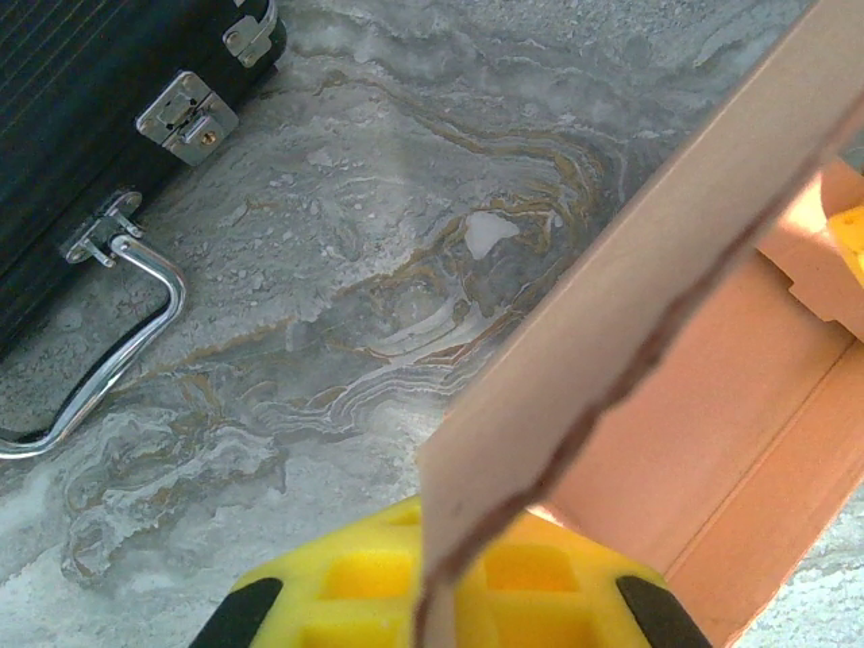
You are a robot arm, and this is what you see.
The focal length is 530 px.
Input: If the photo were rotated 180 degrees, which side of the bent metal handle would the metal latch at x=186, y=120 be on, right or left?
Output: Left
Input: If this photo were rotated 180 degrees, which side of the bent metal handle would the metal latch be on: right or left?
Output: Left
